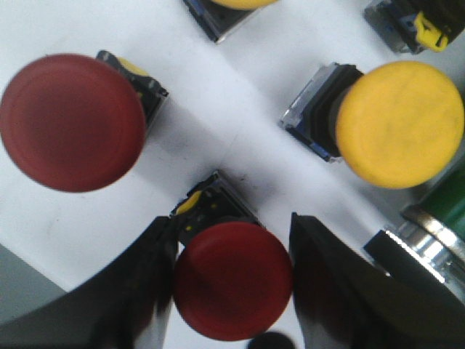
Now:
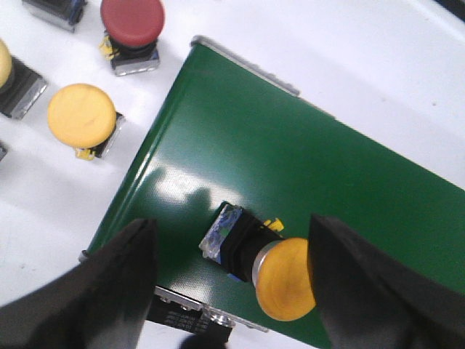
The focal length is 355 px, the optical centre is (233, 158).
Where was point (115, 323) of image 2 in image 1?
on the gripper
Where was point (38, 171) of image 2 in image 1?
[303, 47]
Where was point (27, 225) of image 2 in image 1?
[265, 122]
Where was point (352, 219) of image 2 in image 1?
out of view
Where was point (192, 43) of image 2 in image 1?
out of view
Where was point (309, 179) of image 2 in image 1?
out of view
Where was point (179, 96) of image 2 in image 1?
out of view
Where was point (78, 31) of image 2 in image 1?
out of view
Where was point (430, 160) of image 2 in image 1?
out of view
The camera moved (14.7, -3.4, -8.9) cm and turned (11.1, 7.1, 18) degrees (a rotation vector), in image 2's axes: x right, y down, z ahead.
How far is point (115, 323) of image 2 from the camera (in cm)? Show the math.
Same point in image 1: it moves with the camera, so can't triangulate
Estimated depth ≈ 8.5 cm
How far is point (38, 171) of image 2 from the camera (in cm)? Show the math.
Same point in image 1: (303, 47)
Lens distortion: small
Without the rotation = (303, 47) rotated by (-11.1, -7.1, -18) degrees = (232, 110)
Parallax in x = 232 − 38 = 194 px
Pixels from centre = 232 − 233 = -1 px
Depth = (focal length × move right − pixels from centre × move ahead) / parallax = (355 × 14.7 − (-1) × (-8.9)) / 194 = (5218.5 − 8.9) / 194 = 5209.6 / 194 = 26.9 cm
